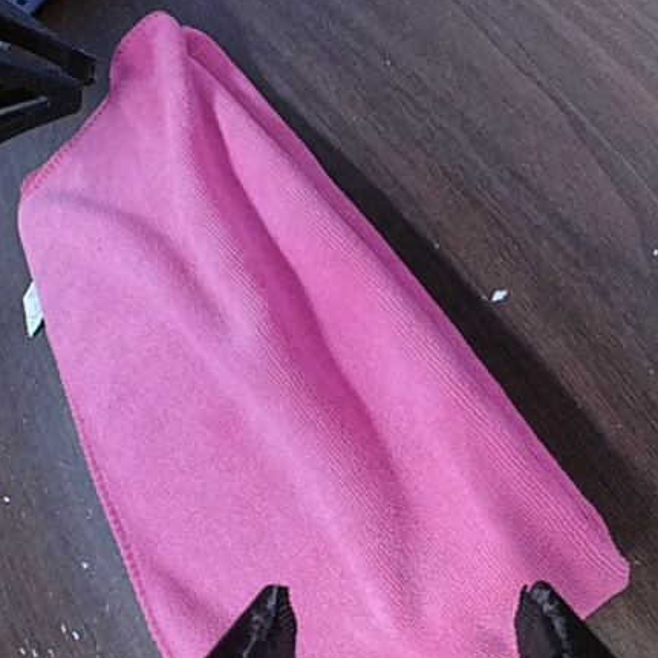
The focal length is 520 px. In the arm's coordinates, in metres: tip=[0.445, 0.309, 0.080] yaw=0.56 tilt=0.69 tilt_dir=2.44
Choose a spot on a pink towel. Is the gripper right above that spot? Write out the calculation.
Pink towel: pixel (289, 420)
Where the gripper would land: (448, 563)
Error right in the picture ~ -0.050 m
Error up in the picture ~ 0.043 m
Picture right, in the arm's axes = (cos(yaw), sin(yaw)) = (cos(0.56), sin(0.56)) = (0.847, 0.531)
Picture up, in the arm's axes = (-sin(yaw), cos(yaw)) = (-0.531, 0.847)
Move = error right * picture right + error up * picture up = -0.050 * (0.847, 0.531) + 0.043 * (-0.531, 0.847) = (-0.065, 0.010) m
Target = tip + move = (0.445, 0.309) + (-0.065, 0.010) = (0.380, 0.319) m
Length of the move = sqrt((-0.065)**2 + 0.010**2) = 0.066 m
Lined up (within 0.02 m)? 0.066 >= 0.02, so no
